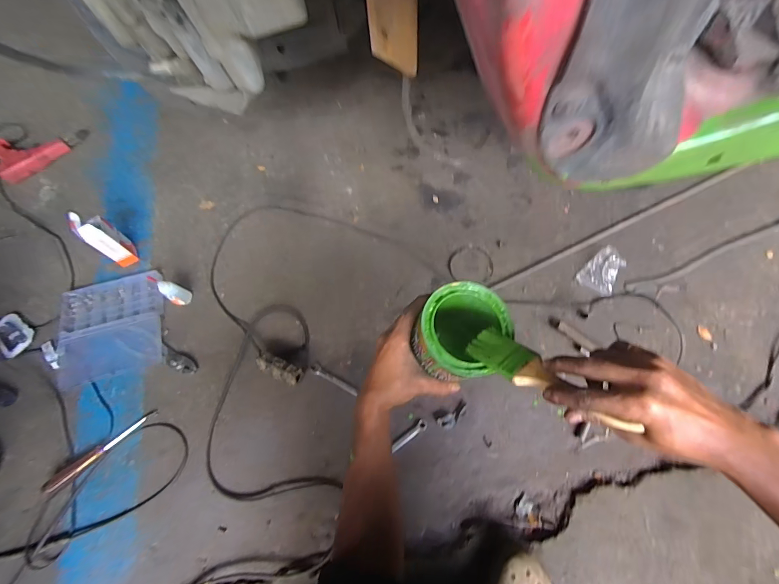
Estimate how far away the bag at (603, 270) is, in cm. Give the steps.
Opposite edges: (616, 248), (579, 286)
Actual size across the line of sight: about 11.3 cm
Apparent size = sqrt((616 - 579)^2 + (286 - 248)^2) = 53 px
Focal length: about 360 px
Depth = focal length * actual size / apparent size = 360 * 11.3 / 53 = 76.8 cm
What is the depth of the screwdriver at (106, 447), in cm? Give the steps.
Opposite edges: (41, 492), (156, 410)
Actual size across the line of sight: about 26.5 cm
Apparent size = sqrt((156 - 41)^2 + (492 - 410)^2) = 141 px
Depth = focal length * actual size / apparent size = 360 * 26.5 / 141 = 67.7 cm
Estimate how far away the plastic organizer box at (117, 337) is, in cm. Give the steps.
Opposite edges: (156, 271), (59, 386)
Actual size across the line of sight: about 31.8 cm
Apparent size = sqrt((156 - 59)^2 + (386 - 271)^2) = 150 px
Depth = focal length * actual size / apparent size = 360 * 31.8 / 150 = 76.3 cm
